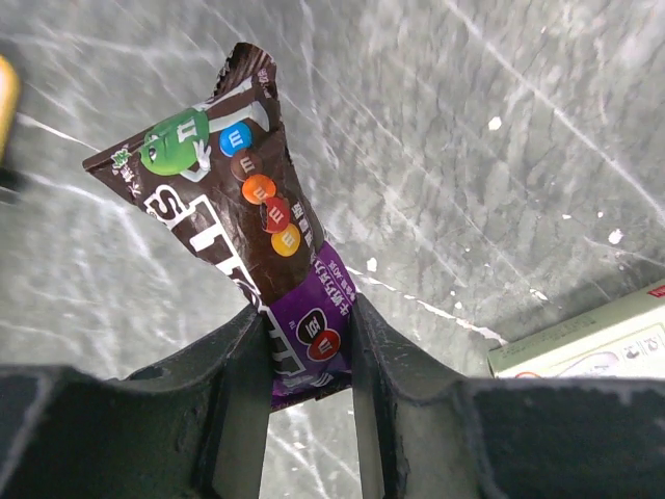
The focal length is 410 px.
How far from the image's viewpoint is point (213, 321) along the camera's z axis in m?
0.297

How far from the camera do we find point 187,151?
10.4 centimetres

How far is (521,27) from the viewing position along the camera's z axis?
0.228 m

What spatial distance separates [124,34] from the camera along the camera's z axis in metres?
0.281

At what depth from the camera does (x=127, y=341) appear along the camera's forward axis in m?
0.316

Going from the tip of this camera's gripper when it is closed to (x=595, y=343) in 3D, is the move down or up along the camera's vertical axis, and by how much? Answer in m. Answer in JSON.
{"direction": "down", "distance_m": 0.029}

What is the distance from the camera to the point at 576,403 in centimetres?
3.2

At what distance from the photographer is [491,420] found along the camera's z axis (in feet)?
0.103

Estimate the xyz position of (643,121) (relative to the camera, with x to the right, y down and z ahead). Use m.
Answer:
(0.171, -0.072, 0.221)

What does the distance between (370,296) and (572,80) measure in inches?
6.76

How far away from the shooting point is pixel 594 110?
8.87 inches

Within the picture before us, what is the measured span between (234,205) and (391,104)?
0.578 ft

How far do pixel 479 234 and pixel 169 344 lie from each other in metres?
0.235

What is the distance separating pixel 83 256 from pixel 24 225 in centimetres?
5.9

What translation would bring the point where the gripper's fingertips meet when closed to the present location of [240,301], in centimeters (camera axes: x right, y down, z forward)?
(-6.6, 1.7, 14.0)

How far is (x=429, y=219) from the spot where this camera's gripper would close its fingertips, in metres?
0.126

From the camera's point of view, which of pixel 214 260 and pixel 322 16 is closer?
pixel 214 260

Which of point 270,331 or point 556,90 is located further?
point 556,90

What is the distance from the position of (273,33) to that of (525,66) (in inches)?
6.06

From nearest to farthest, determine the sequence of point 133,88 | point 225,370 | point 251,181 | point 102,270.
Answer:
1. point 225,370
2. point 251,181
3. point 133,88
4. point 102,270

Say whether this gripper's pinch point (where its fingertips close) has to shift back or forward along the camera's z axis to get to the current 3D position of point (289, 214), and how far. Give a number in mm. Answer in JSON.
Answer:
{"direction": "back", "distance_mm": 41}

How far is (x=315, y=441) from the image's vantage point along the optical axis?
0.292 m

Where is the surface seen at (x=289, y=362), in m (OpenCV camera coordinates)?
(-0.012, 0.033, 0.121)

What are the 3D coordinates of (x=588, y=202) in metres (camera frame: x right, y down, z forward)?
(0.148, -0.029, 0.232)

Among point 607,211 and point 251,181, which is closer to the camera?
point 251,181

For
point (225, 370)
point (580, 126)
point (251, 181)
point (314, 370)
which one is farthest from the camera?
point (580, 126)

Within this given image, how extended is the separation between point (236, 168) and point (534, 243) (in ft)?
0.662
